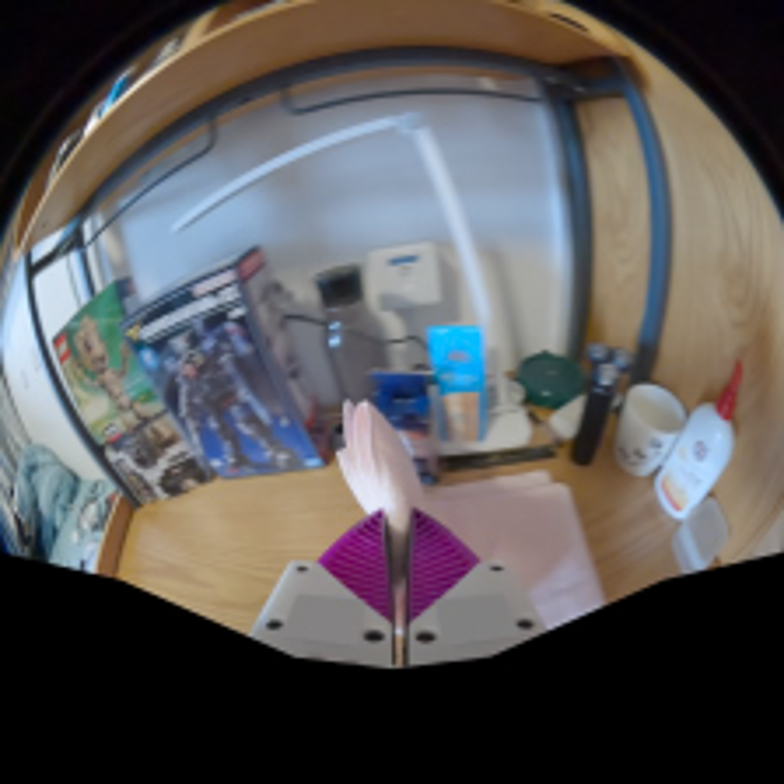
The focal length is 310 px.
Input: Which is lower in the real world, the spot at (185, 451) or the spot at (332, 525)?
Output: the spot at (332, 525)
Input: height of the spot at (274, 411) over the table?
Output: 12.2 cm
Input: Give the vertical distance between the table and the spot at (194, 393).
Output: 17.6 cm
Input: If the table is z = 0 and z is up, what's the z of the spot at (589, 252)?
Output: 21.8 cm
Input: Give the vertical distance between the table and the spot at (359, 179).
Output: 36.1 cm
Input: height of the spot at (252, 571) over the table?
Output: 0.0 cm
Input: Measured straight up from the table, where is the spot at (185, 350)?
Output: 23.6 cm
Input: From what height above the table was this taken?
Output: 32.6 cm
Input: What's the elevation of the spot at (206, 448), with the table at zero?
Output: 7.9 cm
